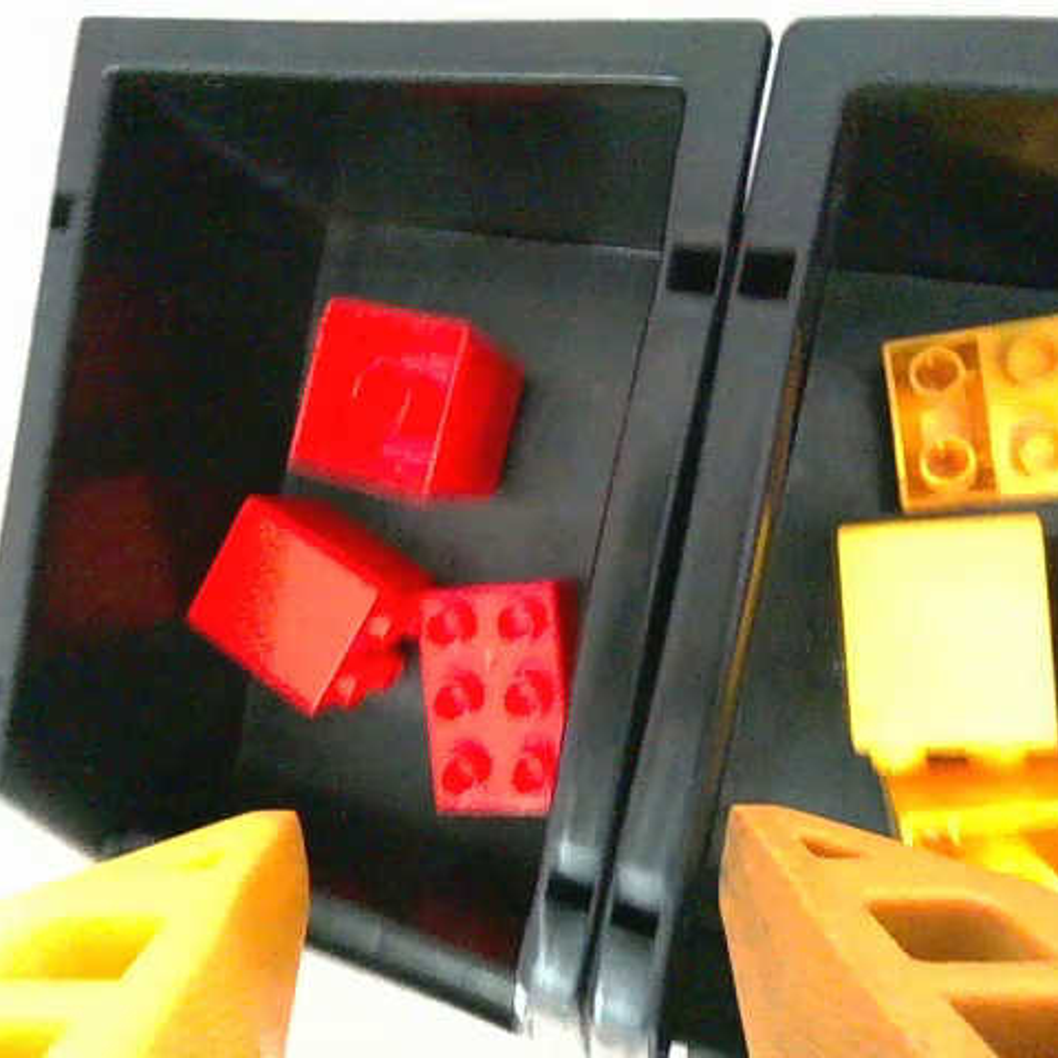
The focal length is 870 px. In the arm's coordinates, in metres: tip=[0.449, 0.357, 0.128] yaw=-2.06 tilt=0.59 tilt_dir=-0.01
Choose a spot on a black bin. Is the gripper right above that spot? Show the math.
Black bin: pixel (534, 181)
Where the gripper would land: (577, 787)
Offset right in the picture ≈ -0.014 m
Offset up in the picture ≈ 0.107 m
Picture right, in the arm's axes = (cos(yaw), sin(yaw)) = (cos(-2.06), sin(-2.06)) = (-0.470, -0.883)
Picture up, in the arm's axes = (-sin(yaw), cos(yaw)) = (0.883, -0.470)
Move = offset right · picture right + offset up · picture up = -0.014 · (-0.470, -0.883) + 0.107 · (0.883, -0.470) = (0.101, -0.038) m
Target = tip + move = (0.449, 0.357) + (0.101, -0.038) = (0.550, 0.319) m
Length of the move = √(0.101² + (-0.038)²) = 0.108 m
Lined up (within 0.02 m)? 0.108 ≥ 0.02, so no
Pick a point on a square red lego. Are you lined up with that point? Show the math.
Square red lego: pixel (411, 395)
Where the gripper would land: (577, 787)
Offset right in the picture ≈ -0.042 m
Offset up in the picture ≈ 0.067 m
Picture right, in the arm's axes = (cos(yaw), sin(yaw)) = (cos(-2.06), sin(-2.06)) = (-0.470, -0.883)
Picture up, in the arm's axes = (-sin(yaw), cos(yaw)) = (0.883, -0.470)
Move = offset right · picture right + offset up · picture up = -0.042 · (-0.470, -0.883) + 0.067 · (0.883, -0.470) = (0.079, 0.006) m
Target = tip + move = (0.449, 0.357) + (0.079, 0.006) = (0.528, 0.363) m
Length of the move = √(0.079² + 0.006²) = 0.079 m
Lined up (within 0.02 m)? 0.079 ≥ 0.02, so no
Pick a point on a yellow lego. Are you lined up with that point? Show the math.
Yellow lego: pixel (944, 611)
Where the gripper would land: (577, 787)
Offset right in the picture ≈ 0.055 m
Offset up in the picture ≈ 0.024 m
Picture right, in the arm's axes = (cos(yaw), sin(yaw)) = (cos(-2.06), sin(-2.06)) = (-0.470, -0.883)
Picture up, in the arm's axes = (-sin(yaw), cos(yaw)) = (0.883, -0.470)
Move = offset right · picture right + offset up · picture up = 0.055 · (-0.470, -0.883) + 0.024 · (0.883, -0.470) = (-0.005, -0.060) m
Target = tip + move = (0.449, 0.357) + (-0.005, -0.060) = (0.444, 0.297) m
Length of the move = √((-0.005)² + (-0.060)²) = 0.060 m
Lined up (within 0.02 m)? 0.060 ≥ 0.02, so no
